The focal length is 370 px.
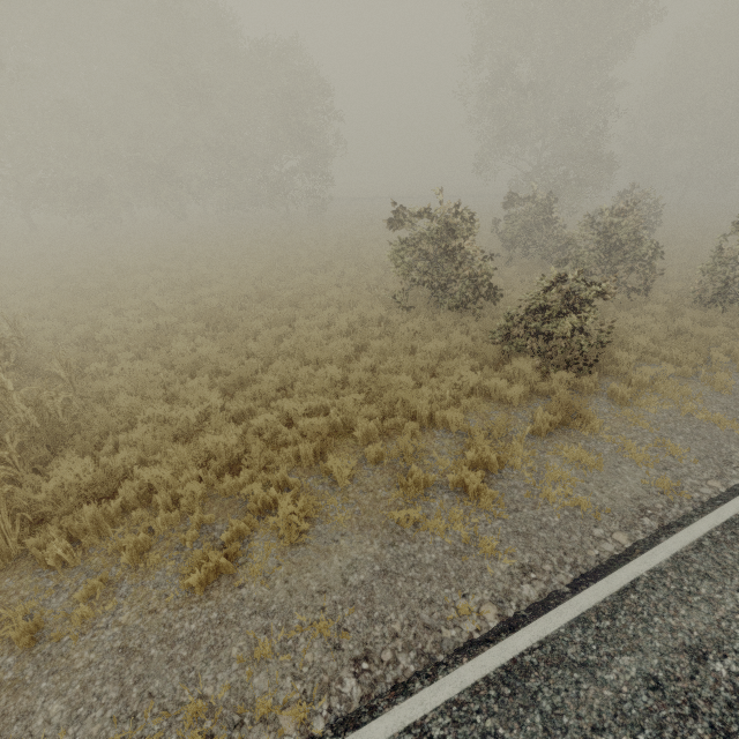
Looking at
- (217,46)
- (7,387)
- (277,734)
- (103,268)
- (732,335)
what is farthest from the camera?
(217,46)

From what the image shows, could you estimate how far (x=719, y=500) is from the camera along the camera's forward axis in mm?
5660

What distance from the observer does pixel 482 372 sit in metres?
9.02

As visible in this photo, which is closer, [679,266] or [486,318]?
[486,318]

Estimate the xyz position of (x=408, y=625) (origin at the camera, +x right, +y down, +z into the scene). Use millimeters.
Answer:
(442, 2923, 4223)

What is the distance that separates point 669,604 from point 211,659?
5147 mm

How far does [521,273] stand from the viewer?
17109 mm

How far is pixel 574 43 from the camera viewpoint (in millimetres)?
24391

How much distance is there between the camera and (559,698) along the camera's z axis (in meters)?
3.50

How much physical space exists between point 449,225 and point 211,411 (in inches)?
342

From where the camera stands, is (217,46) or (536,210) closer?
(536,210)

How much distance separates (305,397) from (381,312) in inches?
183

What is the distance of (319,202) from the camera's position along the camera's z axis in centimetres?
3034

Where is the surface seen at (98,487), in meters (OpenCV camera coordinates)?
(-4.28, 1.87, 5.84)

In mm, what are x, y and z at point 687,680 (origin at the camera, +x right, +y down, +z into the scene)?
(3099, 3032, 3600)

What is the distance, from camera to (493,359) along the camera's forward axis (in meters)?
9.85

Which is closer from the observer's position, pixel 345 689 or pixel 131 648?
pixel 345 689

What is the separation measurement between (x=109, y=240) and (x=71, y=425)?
22.3 m

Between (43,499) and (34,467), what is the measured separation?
1214 millimetres

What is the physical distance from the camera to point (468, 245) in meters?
10.9

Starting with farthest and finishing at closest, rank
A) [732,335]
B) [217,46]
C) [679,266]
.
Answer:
1. [217,46]
2. [679,266]
3. [732,335]

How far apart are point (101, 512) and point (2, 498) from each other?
3.69 feet

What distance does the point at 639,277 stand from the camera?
1384 cm
